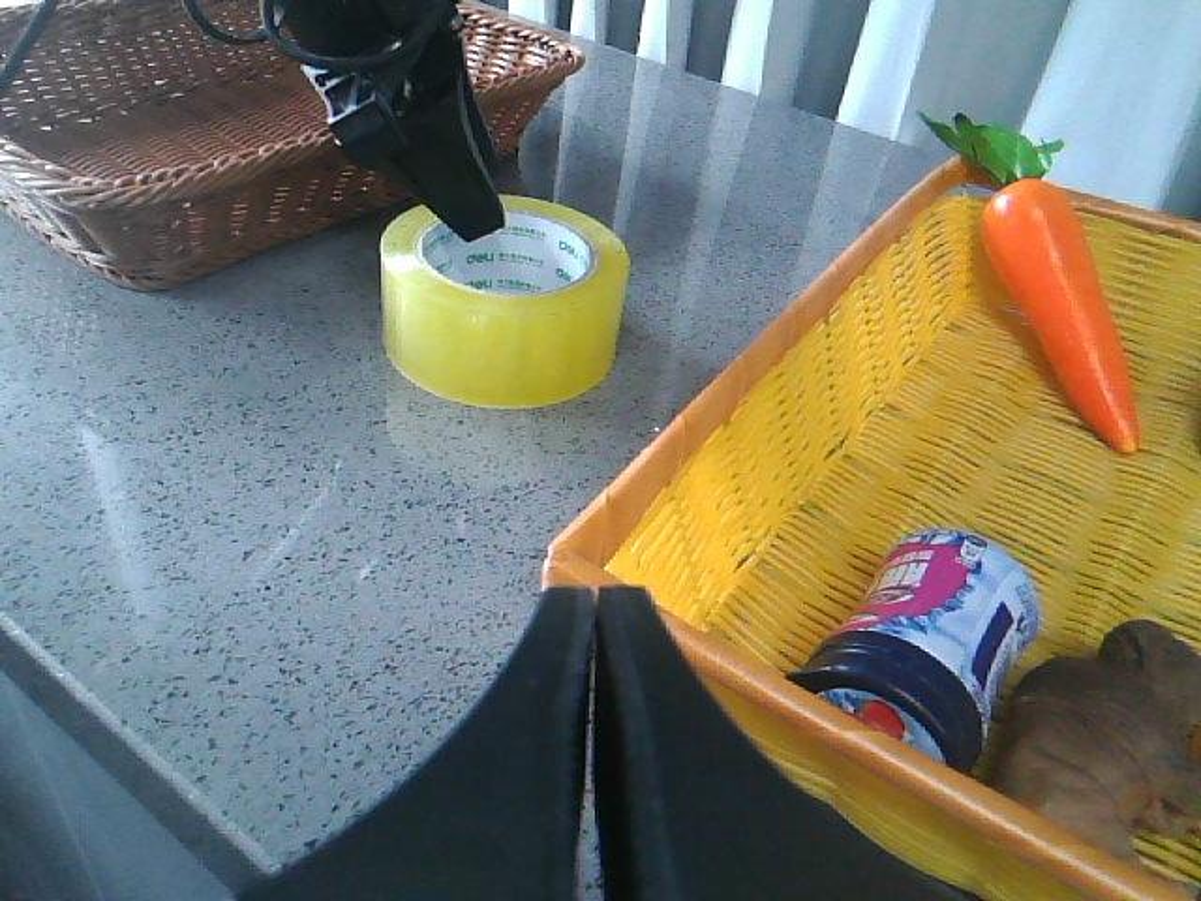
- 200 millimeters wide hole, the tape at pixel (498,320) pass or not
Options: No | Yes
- Yes
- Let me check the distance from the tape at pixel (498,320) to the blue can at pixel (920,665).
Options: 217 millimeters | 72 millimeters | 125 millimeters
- 217 millimeters
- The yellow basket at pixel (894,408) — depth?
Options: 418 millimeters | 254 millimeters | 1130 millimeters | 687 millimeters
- 418 millimeters
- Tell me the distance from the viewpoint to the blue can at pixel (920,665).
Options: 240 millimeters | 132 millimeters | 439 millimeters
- 240 millimeters
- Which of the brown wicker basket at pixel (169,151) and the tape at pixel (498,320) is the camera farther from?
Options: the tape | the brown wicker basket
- the brown wicker basket
